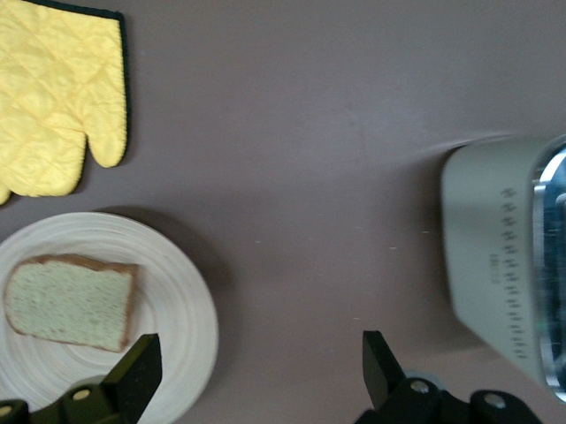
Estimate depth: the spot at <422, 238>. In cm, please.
That's 45.6 centimetres.

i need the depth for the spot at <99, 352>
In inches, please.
The camera is 17.7 inches from the spot at <99, 352>.

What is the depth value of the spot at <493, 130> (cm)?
The camera is 43.9 centimetres from the spot at <493, 130>.

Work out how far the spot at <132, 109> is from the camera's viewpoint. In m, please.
It's about 0.422 metres away.

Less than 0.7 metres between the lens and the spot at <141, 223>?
Yes

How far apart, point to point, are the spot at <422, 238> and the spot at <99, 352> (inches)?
I get 17.9 inches.

